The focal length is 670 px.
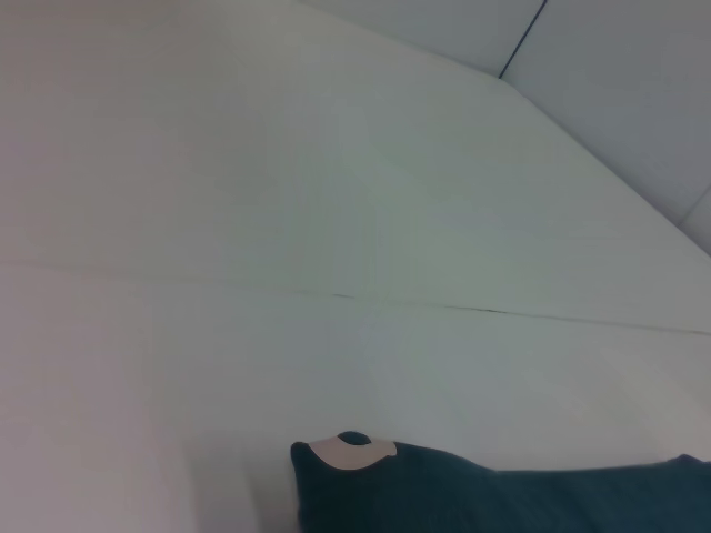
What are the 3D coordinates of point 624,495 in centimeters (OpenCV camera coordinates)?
(13.4, 10.9, 33.1)

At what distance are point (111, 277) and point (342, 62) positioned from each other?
1.677 feet

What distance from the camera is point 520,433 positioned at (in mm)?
338

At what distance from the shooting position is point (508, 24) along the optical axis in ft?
3.373

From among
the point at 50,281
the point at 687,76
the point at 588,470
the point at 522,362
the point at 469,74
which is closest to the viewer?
the point at 50,281

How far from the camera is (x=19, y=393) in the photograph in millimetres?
227

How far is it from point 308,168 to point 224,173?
0.257 ft

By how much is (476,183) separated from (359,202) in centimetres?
18.6

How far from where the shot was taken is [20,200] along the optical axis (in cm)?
30.9

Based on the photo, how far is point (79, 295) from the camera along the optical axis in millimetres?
276

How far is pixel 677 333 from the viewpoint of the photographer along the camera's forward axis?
55.1 centimetres

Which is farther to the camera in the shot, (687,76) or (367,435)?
(687,76)

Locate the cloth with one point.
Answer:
[467,500]

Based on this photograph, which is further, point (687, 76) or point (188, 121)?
point (687, 76)

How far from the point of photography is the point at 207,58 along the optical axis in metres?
0.563

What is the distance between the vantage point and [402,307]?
38.4cm

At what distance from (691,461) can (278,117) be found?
1.204ft

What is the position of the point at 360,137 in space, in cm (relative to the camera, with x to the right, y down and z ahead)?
(1.1, -11.5, 58.0)
